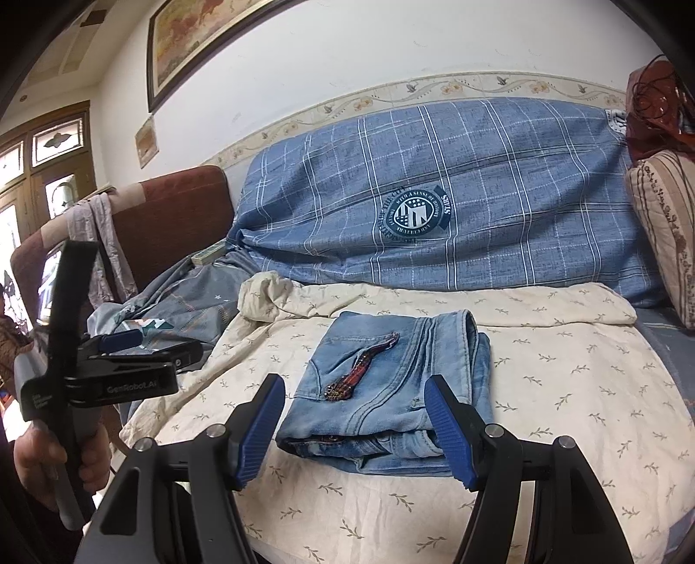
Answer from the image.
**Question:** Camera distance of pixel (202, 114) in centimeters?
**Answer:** 93.5

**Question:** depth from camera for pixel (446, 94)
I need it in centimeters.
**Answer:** 60.7

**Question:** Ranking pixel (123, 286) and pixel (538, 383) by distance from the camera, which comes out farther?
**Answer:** pixel (123, 286)

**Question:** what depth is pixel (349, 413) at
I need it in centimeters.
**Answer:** 22.9

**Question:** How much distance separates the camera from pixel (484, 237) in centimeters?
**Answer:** 45.7

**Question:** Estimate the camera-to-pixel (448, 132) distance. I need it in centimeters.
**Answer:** 47.3

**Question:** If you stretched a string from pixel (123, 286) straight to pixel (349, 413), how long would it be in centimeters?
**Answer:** 83.9

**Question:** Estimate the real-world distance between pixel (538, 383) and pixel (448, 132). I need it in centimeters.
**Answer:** 52.5

